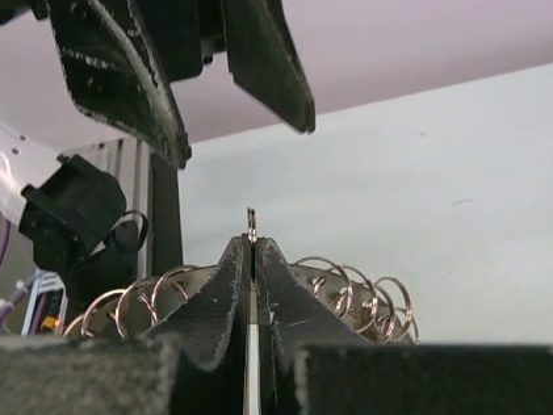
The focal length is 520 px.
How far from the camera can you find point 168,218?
2.058 feet

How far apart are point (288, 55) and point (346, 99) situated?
617 millimetres

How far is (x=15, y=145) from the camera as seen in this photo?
0.437 meters

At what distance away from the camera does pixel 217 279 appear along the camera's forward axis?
0.357 ft

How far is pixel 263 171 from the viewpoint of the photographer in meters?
0.663

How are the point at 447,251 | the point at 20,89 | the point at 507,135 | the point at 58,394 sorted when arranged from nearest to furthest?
the point at 58,394, the point at 447,251, the point at 507,135, the point at 20,89

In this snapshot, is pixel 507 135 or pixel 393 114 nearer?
pixel 507 135

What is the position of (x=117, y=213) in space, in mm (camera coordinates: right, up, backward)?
(-148, -5, -473)

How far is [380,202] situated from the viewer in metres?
0.586

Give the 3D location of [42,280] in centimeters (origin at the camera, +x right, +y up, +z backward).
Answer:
(-26.1, -8.1, -56.5)

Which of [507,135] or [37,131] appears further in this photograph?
[37,131]

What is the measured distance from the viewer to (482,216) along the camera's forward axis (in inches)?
21.47

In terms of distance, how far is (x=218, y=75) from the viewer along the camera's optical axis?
0.723 meters

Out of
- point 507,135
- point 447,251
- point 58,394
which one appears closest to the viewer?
point 58,394

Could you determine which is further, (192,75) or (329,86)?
(329,86)

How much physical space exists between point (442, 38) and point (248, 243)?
698 millimetres

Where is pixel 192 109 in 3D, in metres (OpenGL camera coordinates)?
(-0.124, 0.144, -0.749)

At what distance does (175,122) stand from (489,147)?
1.819 ft

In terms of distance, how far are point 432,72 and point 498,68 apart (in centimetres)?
10.7

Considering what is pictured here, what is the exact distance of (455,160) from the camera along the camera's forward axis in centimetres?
62.1

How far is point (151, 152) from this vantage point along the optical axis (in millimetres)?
748

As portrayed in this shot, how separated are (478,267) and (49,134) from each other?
0.606m
